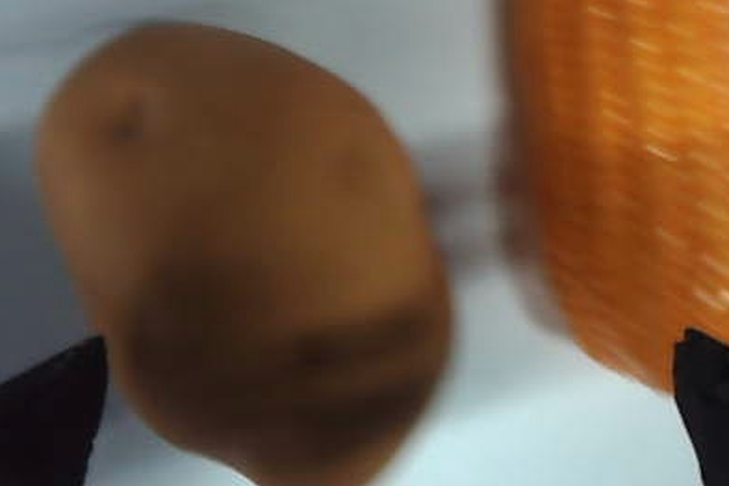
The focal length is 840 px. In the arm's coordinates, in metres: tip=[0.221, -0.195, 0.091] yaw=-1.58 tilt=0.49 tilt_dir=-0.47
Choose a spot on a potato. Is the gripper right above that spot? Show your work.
Potato: pixel (253, 256)
Where the gripper would land: (367, 348)
Gap right in the image ≈ -0.021 m
Gap up in the image ≈ 0.017 m
Image right, in the arm's axes = (cos(yaw), sin(yaw)) = (cos(-1.58), sin(-1.58)) = (-0.009, -1.000)
Image up, in the arm's axes = (-sin(yaw), cos(yaw)) = (1.000, -0.009)
Move = gap right · image right + gap up · image up = -0.021 · (-0.009, -1.000) + 0.017 · (1.000, -0.009) = (0.017, 0.021) m
Goal = tip + move = (0.221, -0.195) + (0.017, 0.021) = (0.238, -0.174) m
Distance to move = √(0.017² + 0.021²) = 0.027 m
Lined up (within 0.02 m)? 0.027 ≥ 0.02, so no
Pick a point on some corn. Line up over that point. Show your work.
Corn: pixel (642, 117)
Where the gripper would land: (367, 348)
Gap right in the image ≈ 0.062 m
Gap up in the image ≈ 0.046 m
Image right, in the arm's axes = (cos(yaw), sin(yaw)) = (cos(-1.58), sin(-1.58)) = (-0.009, -1.000)
Image up, in the arm's axes = (-sin(yaw), cos(yaw)) = (1.000, -0.009)
Move = gap right · image right + gap up · image up = 0.062 · (-0.009, -1.000) + 0.046 · (1.000, -0.009) = (0.045, -0.062) m
Goal = tip + move = (0.221, -0.195) + (0.045, -0.062) = (0.266, -0.257) m
Distance to move = √(0.045² + (-0.062)²) = 0.077 m
Lined up to begin with (within 0.02 m)? 0.077 ≥ 0.02, so no
